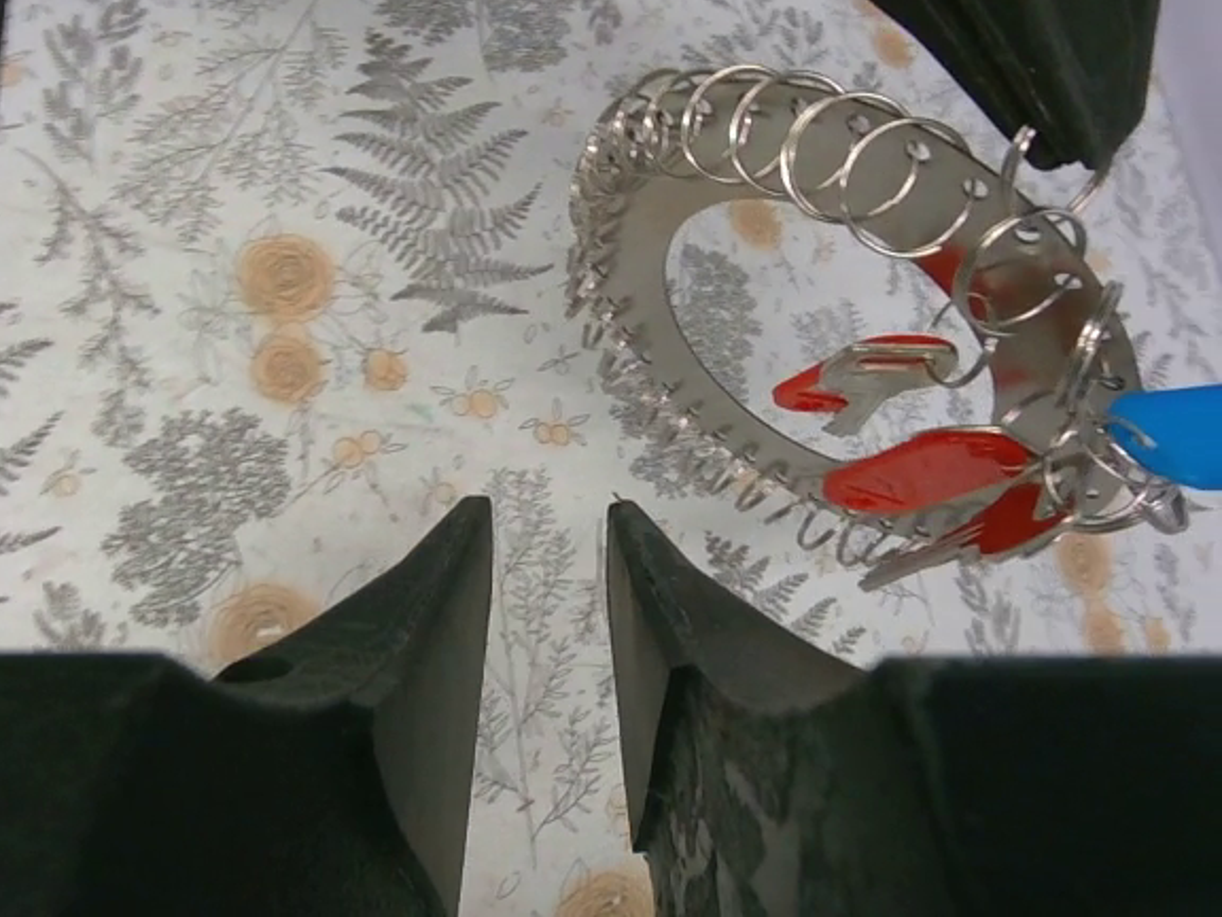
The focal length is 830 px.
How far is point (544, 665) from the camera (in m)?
0.336
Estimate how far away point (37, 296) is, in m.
0.316
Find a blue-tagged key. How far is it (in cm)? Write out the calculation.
Location: (1167, 429)
Opposite edges: (1164, 391), (1164, 476)
Apparent size = 476 - 391 = 85 px
Physical size ~ 1.2 cm
Depth = focal length * physical size / apparent size = 830 * 1.2 / 85 = 11.7 cm
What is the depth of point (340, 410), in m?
0.340
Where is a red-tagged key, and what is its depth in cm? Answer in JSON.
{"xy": [940, 465], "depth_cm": 14.9}
